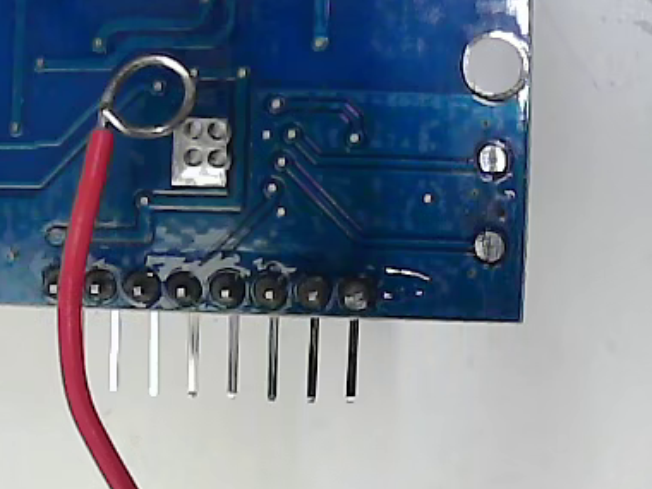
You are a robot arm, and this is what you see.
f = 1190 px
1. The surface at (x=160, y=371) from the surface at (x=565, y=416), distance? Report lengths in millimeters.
80 mm
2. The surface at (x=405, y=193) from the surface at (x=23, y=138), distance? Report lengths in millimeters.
48 mm
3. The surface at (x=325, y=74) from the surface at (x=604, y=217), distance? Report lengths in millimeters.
98 mm
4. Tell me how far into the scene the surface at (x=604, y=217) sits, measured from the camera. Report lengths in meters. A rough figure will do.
0.22 m
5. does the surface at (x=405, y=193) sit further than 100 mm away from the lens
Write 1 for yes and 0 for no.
1
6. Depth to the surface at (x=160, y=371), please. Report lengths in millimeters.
228 mm
